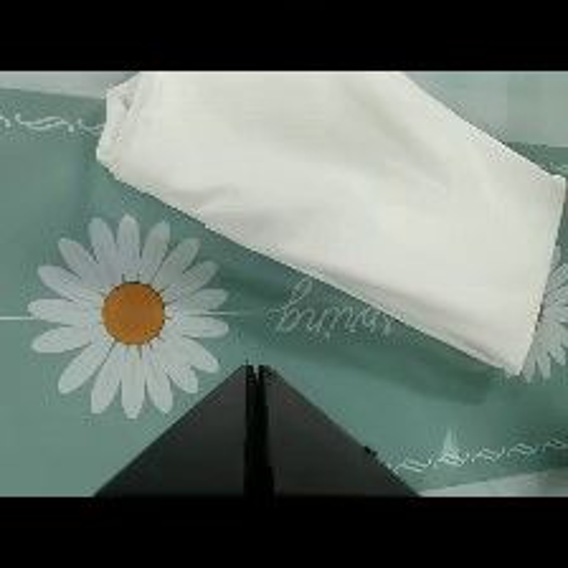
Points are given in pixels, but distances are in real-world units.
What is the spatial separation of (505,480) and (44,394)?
346 millimetres

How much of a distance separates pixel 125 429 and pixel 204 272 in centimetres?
10.7

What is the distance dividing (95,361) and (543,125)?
41.5 centimetres

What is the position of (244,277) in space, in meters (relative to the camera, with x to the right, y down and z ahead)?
(-0.013, -0.011, 0.399)

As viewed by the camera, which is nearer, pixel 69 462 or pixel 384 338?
pixel 69 462

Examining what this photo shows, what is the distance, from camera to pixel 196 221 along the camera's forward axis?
1.276 ft

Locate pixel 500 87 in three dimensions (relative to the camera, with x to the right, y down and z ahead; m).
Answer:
(0.194, -0.170, 0.500)

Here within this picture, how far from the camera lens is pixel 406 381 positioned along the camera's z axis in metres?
0.442

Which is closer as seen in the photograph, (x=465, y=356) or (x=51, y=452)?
(x=51, y=452)

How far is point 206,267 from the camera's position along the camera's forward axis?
1.277 feet

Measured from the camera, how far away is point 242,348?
1.294 feet

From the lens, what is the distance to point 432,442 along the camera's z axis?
44.7 centimetres

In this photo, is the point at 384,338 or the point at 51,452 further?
the point at 384,338

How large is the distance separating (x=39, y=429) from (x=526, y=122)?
17.41 inches

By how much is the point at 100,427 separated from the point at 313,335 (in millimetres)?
150

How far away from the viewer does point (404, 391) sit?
441 millimetres

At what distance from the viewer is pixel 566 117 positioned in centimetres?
52.8

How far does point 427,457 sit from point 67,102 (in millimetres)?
342

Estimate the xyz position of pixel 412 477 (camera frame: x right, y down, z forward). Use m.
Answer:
(0.106, 0.133, 0.438)

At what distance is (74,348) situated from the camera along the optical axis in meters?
0.353

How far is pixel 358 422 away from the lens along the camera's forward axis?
1.389 feet
